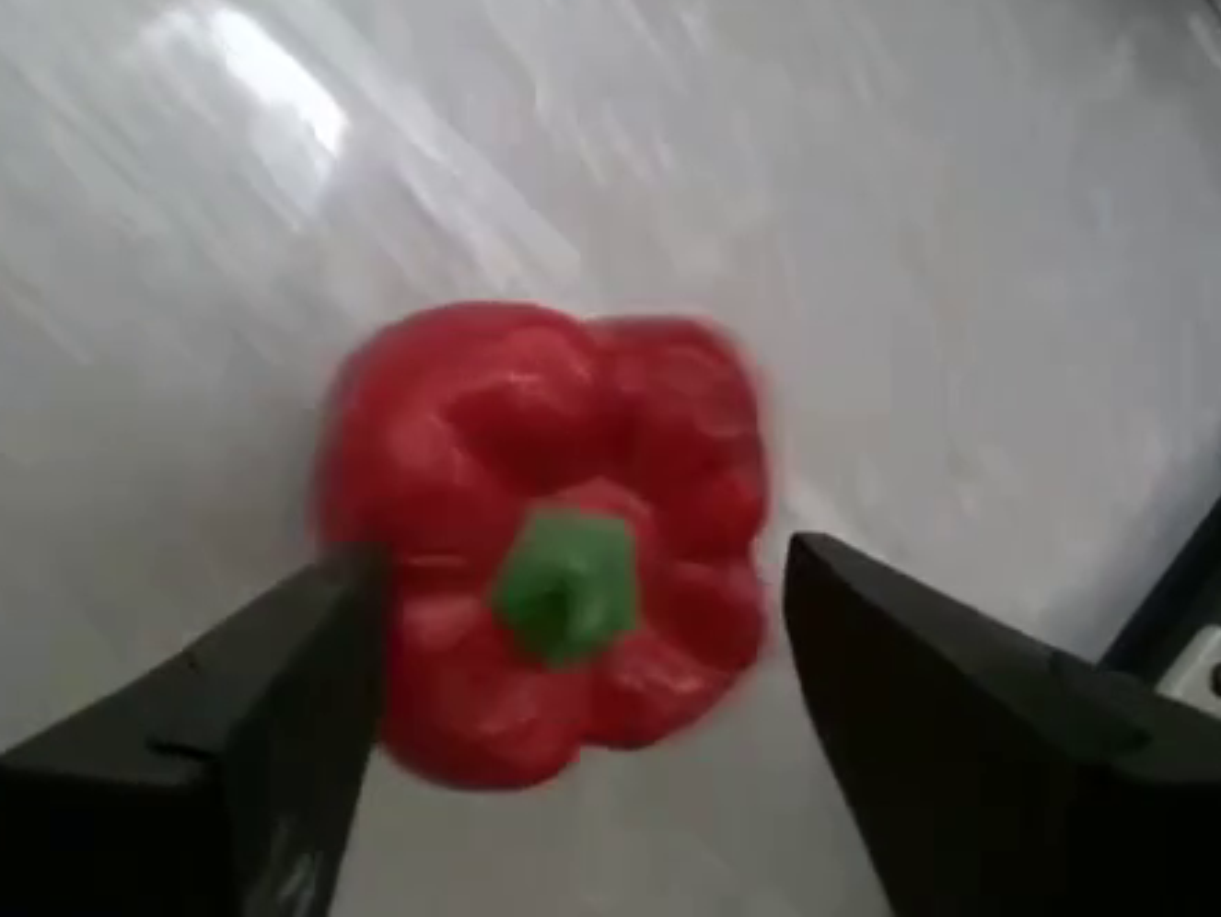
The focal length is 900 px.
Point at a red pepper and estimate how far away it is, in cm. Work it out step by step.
Pixel: (548, 542)
Edge pixels: (541, 310), (541, 780)
Size in the image = 780 - 310 = 470 px
Physical size ≈ 6.1 cm
Depth = focal length * physical size / size in the image = 900 * 6.1 / 470 = 11.7 cm
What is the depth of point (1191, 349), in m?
0.233
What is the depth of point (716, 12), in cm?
19.1
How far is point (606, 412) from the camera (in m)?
0.119
